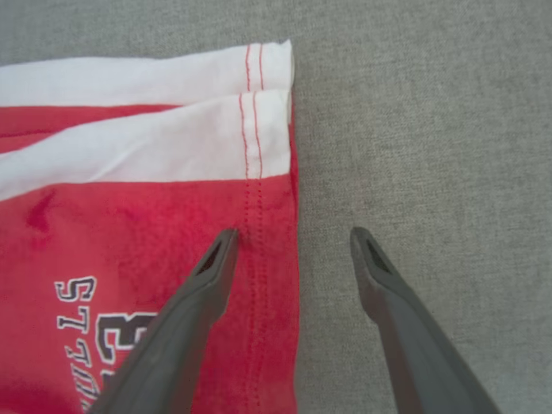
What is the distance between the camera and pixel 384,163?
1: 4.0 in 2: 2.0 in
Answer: 1
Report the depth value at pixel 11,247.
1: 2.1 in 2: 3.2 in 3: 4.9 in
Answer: 3
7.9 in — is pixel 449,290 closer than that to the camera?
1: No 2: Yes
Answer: 2
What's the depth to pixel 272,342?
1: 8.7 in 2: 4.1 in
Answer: 2
